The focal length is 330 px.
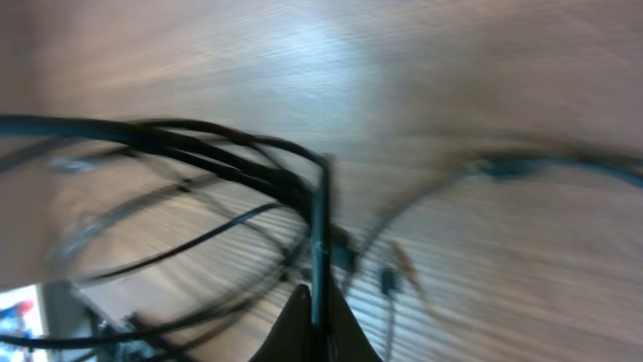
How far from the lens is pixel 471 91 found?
17.8 centimetres

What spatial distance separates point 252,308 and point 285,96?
211 mm

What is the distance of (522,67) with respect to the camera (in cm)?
16.2

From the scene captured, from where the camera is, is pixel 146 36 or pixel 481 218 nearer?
pixel 481 218

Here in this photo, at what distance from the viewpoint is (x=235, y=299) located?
34.4 cm

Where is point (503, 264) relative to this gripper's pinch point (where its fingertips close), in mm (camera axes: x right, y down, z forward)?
(103, 12, 85)

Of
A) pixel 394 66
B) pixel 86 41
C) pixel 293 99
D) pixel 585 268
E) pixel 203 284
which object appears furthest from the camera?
pixel 86 41

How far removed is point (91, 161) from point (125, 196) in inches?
5.05

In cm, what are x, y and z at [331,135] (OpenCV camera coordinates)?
(0.9, -3.3, 24.0)

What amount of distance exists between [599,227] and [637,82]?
0.216 ft

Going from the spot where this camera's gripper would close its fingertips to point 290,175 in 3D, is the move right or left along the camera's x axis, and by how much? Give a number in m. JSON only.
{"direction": "left", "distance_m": 0.023}

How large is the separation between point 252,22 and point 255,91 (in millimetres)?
56

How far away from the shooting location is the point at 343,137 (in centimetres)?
23.3

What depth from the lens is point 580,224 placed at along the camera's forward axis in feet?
0.515

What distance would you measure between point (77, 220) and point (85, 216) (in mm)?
54

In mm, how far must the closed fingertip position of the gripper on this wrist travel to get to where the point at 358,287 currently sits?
158

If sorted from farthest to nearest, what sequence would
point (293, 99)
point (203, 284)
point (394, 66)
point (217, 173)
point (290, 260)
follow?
point (203, 284) → point (217, 173) → point (290, 260) → point (293, 99) → point (394, 66)

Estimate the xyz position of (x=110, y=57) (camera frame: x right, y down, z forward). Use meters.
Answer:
(-0.291, -0.171, 0.451)

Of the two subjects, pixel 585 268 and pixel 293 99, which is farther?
pixel 293 99

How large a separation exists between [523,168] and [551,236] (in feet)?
0.122

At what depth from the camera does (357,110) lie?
0.223 m

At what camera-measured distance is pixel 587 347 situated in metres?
0.162

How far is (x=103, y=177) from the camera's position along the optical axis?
1.721 ft

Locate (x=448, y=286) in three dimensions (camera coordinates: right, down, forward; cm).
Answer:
(8.1, 6.6, 20.1)

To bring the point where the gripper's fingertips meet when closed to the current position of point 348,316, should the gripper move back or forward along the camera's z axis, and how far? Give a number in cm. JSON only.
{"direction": "back", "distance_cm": 2.3}

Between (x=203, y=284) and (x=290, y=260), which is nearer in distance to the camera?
(x=290, y=260)

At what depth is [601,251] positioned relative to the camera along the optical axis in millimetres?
153
